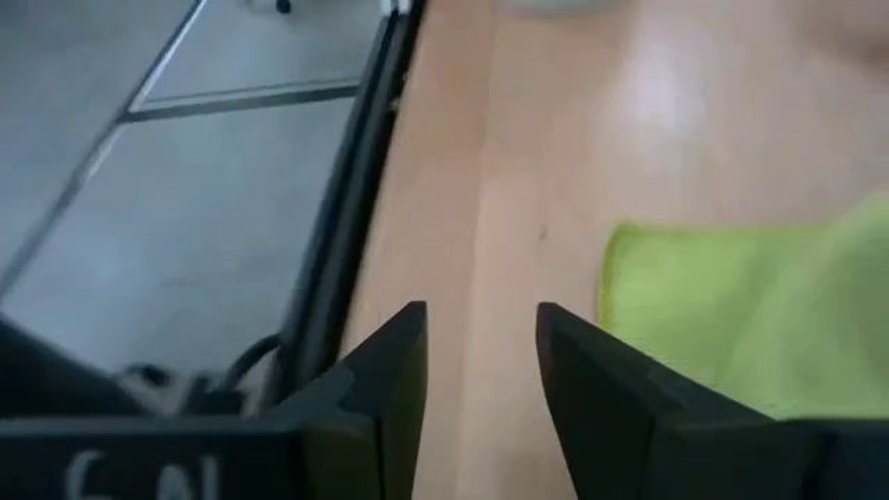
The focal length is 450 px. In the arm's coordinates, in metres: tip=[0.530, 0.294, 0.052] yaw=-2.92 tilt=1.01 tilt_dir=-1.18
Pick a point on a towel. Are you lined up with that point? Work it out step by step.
Towel: at (752, 320)
Going straight down, the gripper lands at: (515, 396)
Offset right in the image ≈ 0.079 m
Offset up in the image ≈ 0.019 m
Image right, in the arm's axes = (cos(yaw), sin(yaw)) = (cos(-2.92), sin(-2.92)) = (-0.976, -0.220)
Image up, in the arm's axes = (-sin(yaw), cos(yaw)) = (0.220, -0.976)
Move = offset right · image right + offset up · image up = 0.079 · (-0.976, -0.220) + 0.019 · (0.220, -0.976) = (-0.073, -0.036) m
New position = tip + move = (0.530, 0.294) + (-0.073, -0.036) = (0.457, 0.258) m
Distance to move = √((-0.073)² + (-0.036)²) = 0.081 m
Lined up (within 0.02 m)? 0.081 ≥ 0.02, so no
